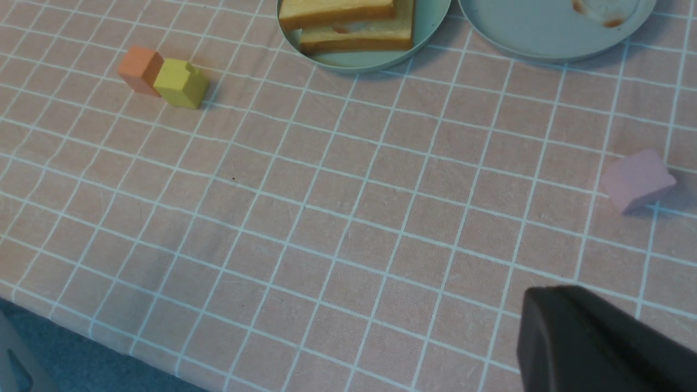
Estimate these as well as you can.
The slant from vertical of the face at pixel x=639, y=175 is 90°.
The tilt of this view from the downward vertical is 26°.
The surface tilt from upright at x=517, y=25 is 87°.
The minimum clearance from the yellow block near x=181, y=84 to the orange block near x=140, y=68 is 1.5 cm.
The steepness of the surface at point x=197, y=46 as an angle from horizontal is 0°.
